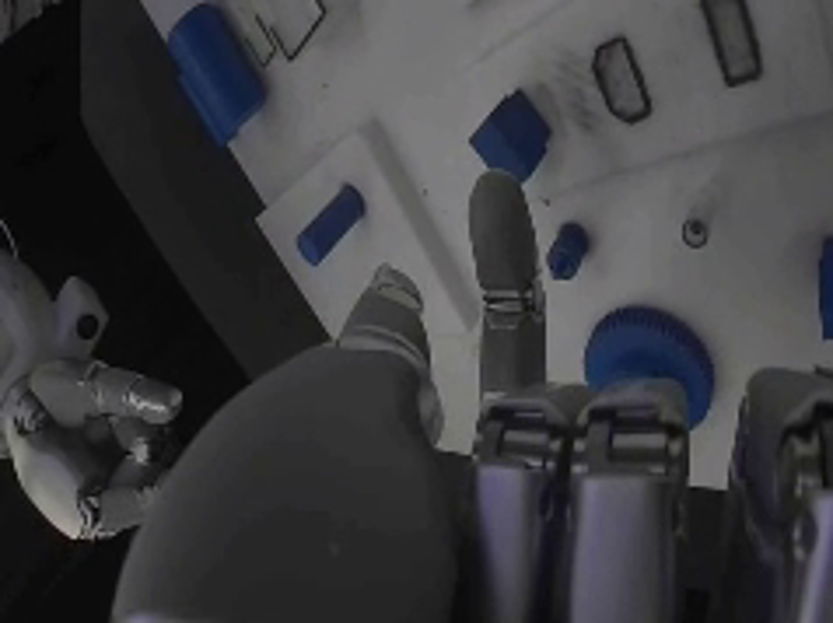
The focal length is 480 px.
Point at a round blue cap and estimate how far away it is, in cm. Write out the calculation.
Position in the image: (645, 362)
Opposite edges: (594, 334), (710, 382)
Span in pixels = √((710 − 594)² + (382 − 334)²) = 126 px
Physical span ≈ 5.6 cm
Distance = focal length × physical span ÷ span in pixels = 480 × 5.6 ÷ 126 = 21.3 cm
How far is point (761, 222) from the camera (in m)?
0.146
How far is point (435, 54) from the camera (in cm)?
18.6
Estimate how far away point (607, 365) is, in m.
0.217
